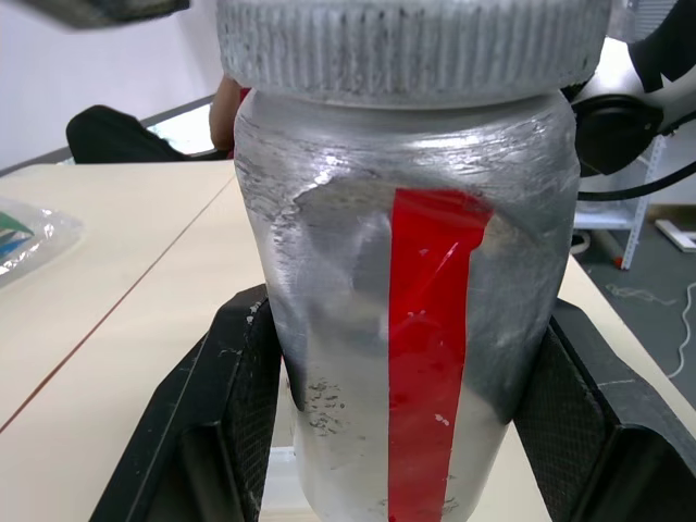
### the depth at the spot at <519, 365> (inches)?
The spot at <519, 365> is at a depth of 2.8 inches.

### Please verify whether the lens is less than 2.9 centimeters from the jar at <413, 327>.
no

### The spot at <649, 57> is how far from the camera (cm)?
Seen from the camera, the spot at <649, 57> lies at a depth of 23.6 centimeters.

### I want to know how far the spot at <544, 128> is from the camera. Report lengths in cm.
Along the camera's viewing axis, the spot at <544, 128> is 5.8 centimeters out.

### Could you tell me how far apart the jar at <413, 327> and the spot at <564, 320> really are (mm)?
Straight-line distance, the jar at <413, 327> to the spot at <564, 320>: 29 millimeters.

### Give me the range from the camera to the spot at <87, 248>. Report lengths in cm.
Seen from the camera, the spot at <87, 248> lies at a depth of 41.1 centimeters.

